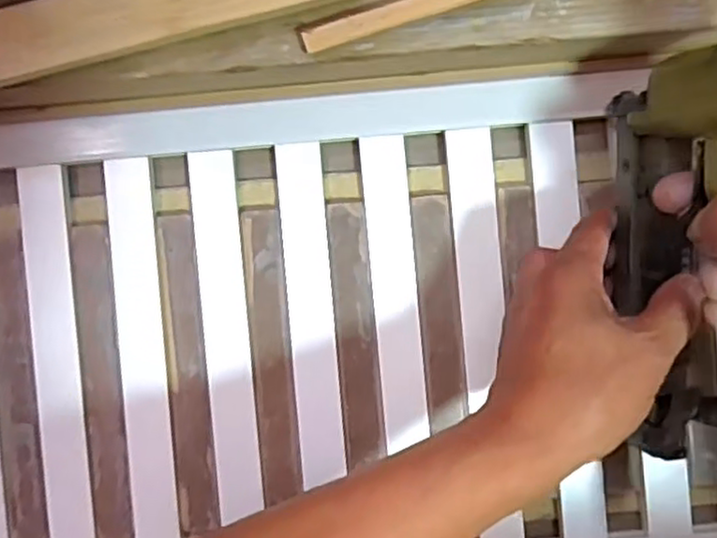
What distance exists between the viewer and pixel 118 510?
0.384 m

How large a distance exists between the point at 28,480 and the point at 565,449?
0.283 metres

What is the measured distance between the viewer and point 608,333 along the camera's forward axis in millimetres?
288

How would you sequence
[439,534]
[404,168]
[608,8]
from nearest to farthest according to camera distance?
[439,534] → [608,8] → [404,168]

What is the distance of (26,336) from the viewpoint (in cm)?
38.0

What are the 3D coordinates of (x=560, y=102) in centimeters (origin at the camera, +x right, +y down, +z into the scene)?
(11.1, -9.2, 37.9)

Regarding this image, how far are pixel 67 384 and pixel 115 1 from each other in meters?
0.204

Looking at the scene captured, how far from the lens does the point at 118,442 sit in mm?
383

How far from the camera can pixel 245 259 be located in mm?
379

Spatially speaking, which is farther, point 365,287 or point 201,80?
point 365,287

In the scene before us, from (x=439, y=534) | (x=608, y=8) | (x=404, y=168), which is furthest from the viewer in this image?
(x=404, y=168)

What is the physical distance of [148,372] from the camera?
14.98 inches

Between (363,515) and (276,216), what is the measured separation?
17.2 centimetres

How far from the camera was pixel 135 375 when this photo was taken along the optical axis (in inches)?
14.96

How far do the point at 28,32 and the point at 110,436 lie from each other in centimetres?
21.2

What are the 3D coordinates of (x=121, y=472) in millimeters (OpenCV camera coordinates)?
(-129, 111, 383)

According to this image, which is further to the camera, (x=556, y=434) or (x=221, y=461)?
(x=221, y=461)

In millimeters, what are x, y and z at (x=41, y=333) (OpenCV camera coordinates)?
(-173, 35, 381)

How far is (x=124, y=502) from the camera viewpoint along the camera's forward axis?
383 mm

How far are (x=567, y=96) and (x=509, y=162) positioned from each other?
47 millimetres

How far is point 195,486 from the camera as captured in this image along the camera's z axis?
0.384 meters
